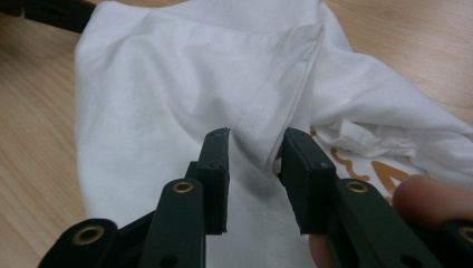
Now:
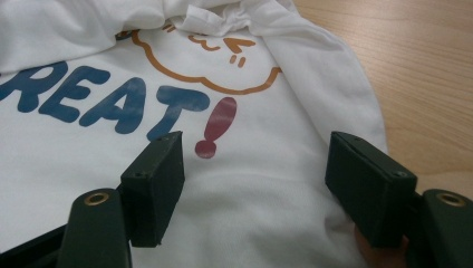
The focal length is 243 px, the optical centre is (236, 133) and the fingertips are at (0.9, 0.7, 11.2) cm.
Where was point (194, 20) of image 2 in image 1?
[348, 141]
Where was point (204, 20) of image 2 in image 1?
[358, 142]
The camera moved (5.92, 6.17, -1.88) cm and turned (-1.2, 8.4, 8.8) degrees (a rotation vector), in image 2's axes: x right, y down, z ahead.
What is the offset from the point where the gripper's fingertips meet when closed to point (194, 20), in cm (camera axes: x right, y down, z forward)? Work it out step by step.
Same point in image 1: (348, 141)
Lens distortion: small
With the camera's turn undone = (348, 141) rotated by (1.2, -8.4, -8.8) degrees = (307, 122)
Disparity in x = 307 − 194 = 113 px
Pixels from centre = 307 − 236 = 71 px
Depth = (focal length × move right − pixels from centre × move ahead) / disparity = (243 × 5.92 − 71 × (-1.88)) / 113 = (1438.56 − (-133.48)) / 113 = 1572.04 / 113 = 13.9 cm
Right of the camera = (x − centre x) × depth / focal length = (194 − 236) × 13.9 / 243 = -2.4 cm
Down from the camera = (y − centre y) × depth / focal length = (20 − 133) × 13.9 / 243 = -6.5 cm
From the fingertips = (right, down, depth) − fingertips = (-2.4, -6.5, 13.9) − (0.9, 0.7, 11.2) = (-3.3, -7.2, 2.7) cm
Between the fingers? no
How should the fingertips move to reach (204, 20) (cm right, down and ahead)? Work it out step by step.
Same point in image 1: (358, 142)
Lens distortion: small
With the camera's turn undone = (358, 142) rotated by (1.2, -8.4, -8.8) degrees = (316, 122)
Disparity in x = 316 − 204 = 112 px
Pixels from centre = 316 − 236 = 80 px
Depth = (focal length × move right − pixels from centre × move ahead) / disparity = (243 × 5.92 − 80 × (-1.88)) / 112 = (1438.56 − (-150.4)) / 112 = 1588.96 / 112 = 14.2 cm
Right of the camera = (x − centre x) × depth / focal length = (204 − 236) × 14.2 / 243 = -1.9 cm
Down from the camera = (y − centre y) × depth / focal length = (20 − 133) × 14.2 / 243 = -6.6 cm
From the fingertips = (right, down, depth) − fingertips = (-1.9, -6.6, 14.2) − (0.9, 0.7, 11.2) = (-2.8, -7.3, 3.0) cm
Between the fingers? no
